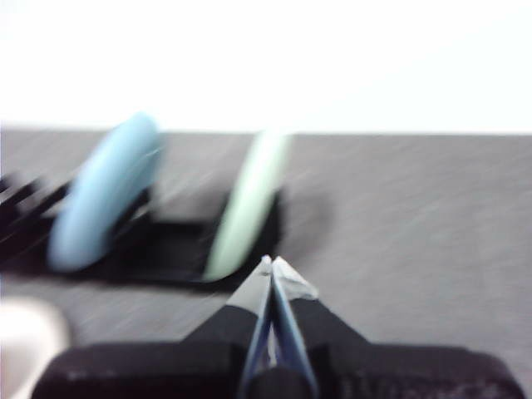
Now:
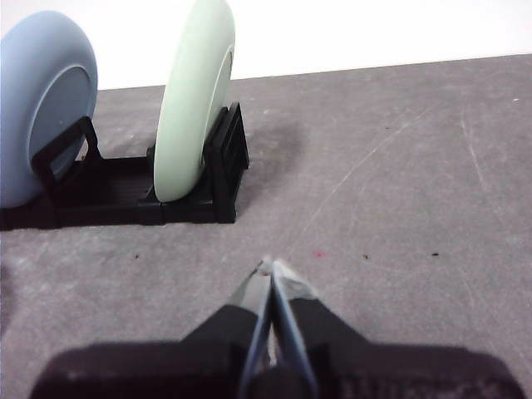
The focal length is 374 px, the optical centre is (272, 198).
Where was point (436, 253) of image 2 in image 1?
hidden
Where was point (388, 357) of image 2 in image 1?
on the gripper
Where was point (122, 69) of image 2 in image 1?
[173, 113]
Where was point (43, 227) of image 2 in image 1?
[106, 280]
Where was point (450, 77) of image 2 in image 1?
[475, 159]
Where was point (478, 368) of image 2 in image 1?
on the gripper
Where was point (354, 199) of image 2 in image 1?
[375, 289]
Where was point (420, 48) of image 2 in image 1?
[450, 124]
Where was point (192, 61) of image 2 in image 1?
[254, 182]
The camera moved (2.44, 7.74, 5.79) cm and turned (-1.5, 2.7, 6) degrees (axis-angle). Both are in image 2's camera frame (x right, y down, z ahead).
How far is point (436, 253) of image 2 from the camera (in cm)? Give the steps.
In image 1: hidden, so can't triangulate
Estimated depth ≈ 29.6 cm
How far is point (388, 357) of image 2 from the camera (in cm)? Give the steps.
In image 1: it moves with the camera, so can't triangulate
Estimated depth ≈ 5.6 cm
